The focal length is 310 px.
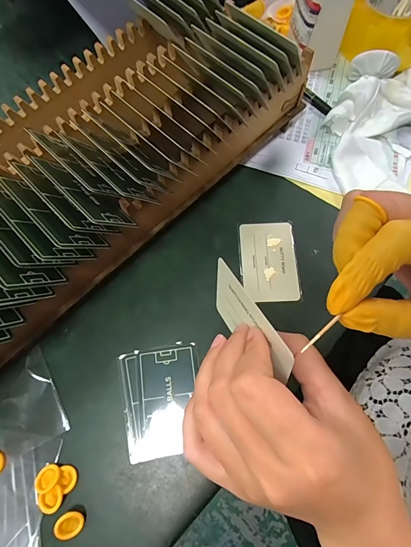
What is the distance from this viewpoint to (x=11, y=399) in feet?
0.94

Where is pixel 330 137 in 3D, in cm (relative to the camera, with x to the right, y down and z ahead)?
(14.5, -15.8, 36.5)

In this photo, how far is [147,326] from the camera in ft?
1.00

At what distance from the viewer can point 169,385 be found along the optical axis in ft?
0.91

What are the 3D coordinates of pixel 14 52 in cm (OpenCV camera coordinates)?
(-26.3, -30.3, 43.3)

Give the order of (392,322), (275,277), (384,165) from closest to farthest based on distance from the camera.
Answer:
(392,322) < (275,277) < (384,165)

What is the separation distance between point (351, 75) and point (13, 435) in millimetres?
530

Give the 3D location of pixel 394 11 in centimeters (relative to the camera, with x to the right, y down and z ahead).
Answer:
(23.9, -33.3, 40.0)

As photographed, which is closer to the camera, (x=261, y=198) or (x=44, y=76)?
(x=261, y=198)

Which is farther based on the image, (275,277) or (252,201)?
(252,201)

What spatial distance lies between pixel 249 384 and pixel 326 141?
32.5cm

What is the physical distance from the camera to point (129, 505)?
25.4 cm

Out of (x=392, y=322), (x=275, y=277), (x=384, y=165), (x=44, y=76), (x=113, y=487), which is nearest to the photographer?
(x=392, y=322)

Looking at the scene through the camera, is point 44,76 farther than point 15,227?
Yes

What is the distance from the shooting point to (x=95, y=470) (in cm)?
26.1

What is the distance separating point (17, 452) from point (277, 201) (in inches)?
13.45

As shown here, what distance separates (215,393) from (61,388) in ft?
0.63

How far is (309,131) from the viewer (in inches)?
14.55

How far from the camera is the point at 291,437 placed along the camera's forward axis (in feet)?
0.44

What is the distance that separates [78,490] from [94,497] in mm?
15

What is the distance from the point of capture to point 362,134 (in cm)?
36.2

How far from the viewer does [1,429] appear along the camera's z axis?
27.6 cm

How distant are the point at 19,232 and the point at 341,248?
259mm
